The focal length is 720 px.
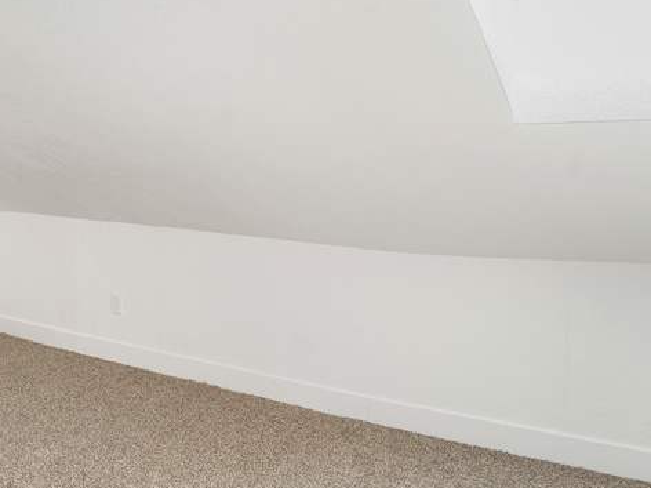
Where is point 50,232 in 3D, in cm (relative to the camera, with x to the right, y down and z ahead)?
(-162, -6, 407)

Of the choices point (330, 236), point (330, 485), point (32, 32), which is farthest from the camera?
point (330, 236)

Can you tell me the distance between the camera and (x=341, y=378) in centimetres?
328

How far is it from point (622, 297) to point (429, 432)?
91cm

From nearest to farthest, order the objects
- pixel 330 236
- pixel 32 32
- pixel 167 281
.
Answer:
pixel 32 32, pixel 330 236, pixel 167 281

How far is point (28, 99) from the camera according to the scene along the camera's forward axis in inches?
98.8

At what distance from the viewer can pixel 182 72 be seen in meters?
2.06

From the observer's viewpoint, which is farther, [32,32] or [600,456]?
[600,456]

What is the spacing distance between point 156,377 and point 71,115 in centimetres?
161

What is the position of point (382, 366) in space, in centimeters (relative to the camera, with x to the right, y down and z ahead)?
(22, 50, 317)

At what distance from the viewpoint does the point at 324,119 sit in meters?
2.15

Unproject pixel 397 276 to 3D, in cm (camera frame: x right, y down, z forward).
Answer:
(28, 13, 310)

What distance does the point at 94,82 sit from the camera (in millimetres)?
2246

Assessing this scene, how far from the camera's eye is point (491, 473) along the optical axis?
2.77m

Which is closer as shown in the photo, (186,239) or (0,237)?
(186,239)

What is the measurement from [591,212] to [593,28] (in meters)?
0.78

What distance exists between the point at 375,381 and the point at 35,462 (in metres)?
1.41

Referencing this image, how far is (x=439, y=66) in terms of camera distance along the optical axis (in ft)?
5.88

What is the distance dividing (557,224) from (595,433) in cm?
82

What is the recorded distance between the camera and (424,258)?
120 inches

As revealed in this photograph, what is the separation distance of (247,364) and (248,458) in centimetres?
76

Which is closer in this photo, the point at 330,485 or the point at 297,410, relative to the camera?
the point at 330,485

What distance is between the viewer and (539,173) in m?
2.22
